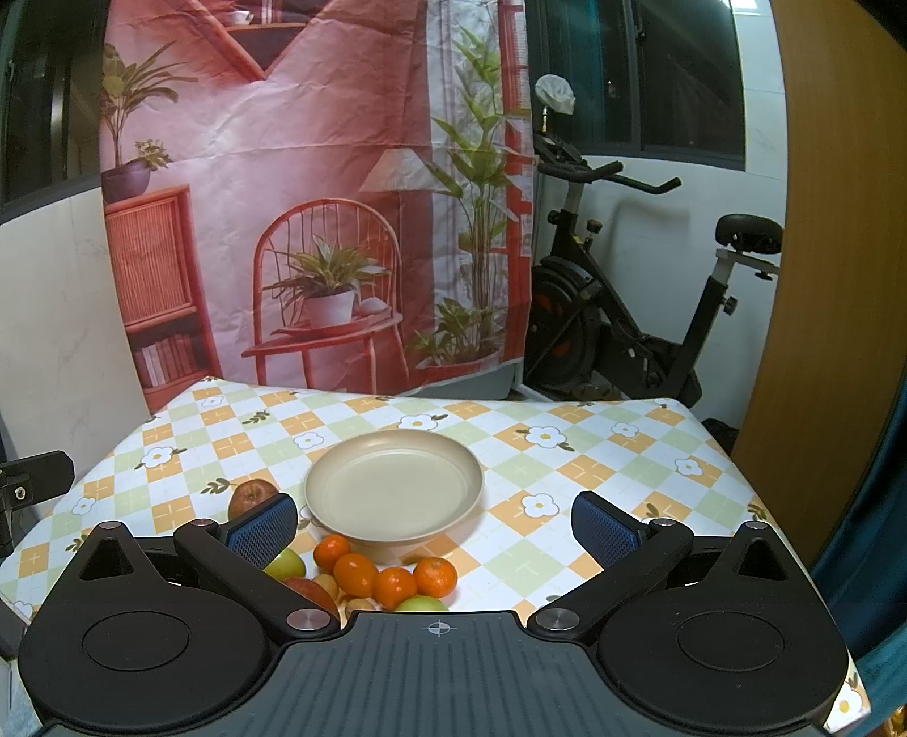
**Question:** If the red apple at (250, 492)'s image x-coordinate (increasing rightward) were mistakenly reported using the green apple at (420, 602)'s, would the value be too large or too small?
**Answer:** Too large.

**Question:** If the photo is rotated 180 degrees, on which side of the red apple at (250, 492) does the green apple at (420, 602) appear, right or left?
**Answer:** Left.

